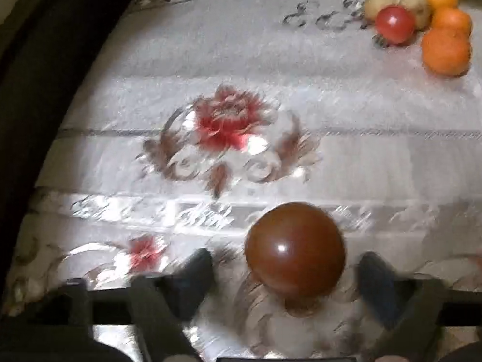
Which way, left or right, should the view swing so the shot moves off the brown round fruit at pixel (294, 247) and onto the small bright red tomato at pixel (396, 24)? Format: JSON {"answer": "right"}
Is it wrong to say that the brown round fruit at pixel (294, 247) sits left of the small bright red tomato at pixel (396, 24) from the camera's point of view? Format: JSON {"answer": "no"}
